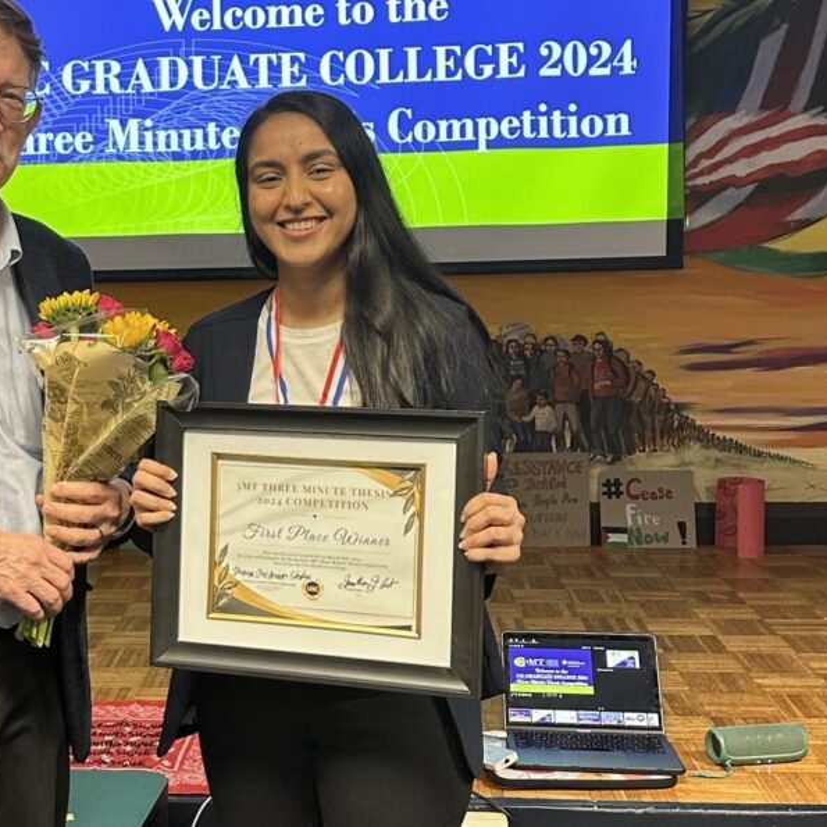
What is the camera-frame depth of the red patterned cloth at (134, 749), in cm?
300.2
